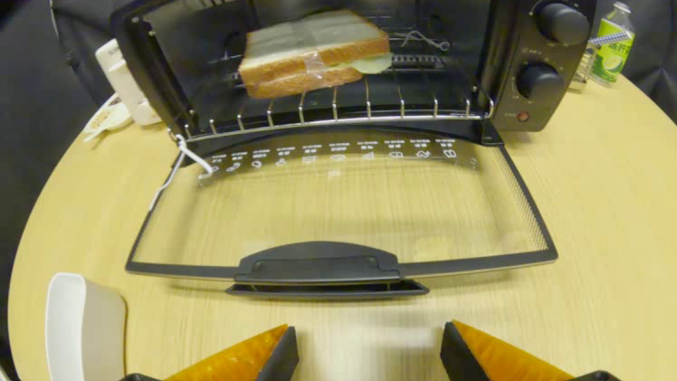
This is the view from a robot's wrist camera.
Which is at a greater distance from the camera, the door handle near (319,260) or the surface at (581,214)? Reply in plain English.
The surface at (581,214), it's more distant.
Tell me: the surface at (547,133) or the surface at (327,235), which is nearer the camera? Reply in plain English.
The surface at (327,235).
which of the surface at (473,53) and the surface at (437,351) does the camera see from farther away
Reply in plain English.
Probably the surface at (473,53).
